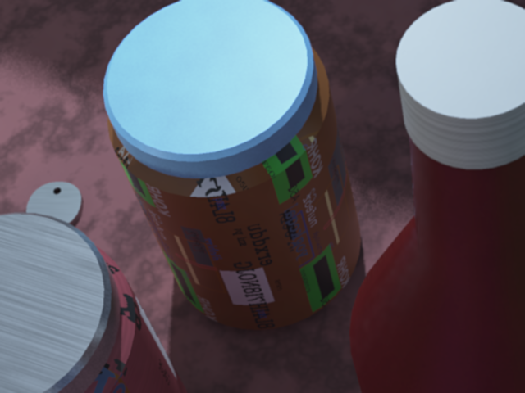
Checking: how far is the point at <521, 336> from the jar at pixel <235, 159> (cm)? Tell me briefly. Just about 18.0 centimeters.
How far off is the jar at pixel <235, 159> from whoever took this picture (cm)? Tell me briefly. 45.4 centimeters, roughly.
What depth does the camera see the point at <107, 52> at (cm)? Tell me briefly. Looks like 66.9 centimeters.
Has the point at <188, 147> got more than 21 centimeters of space between it and the camera? (Y/N) Y
